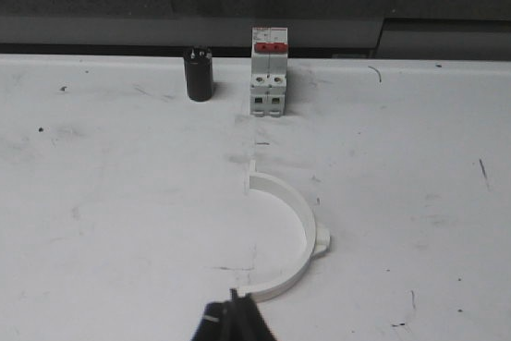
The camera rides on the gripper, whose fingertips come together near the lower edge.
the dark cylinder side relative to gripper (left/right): left
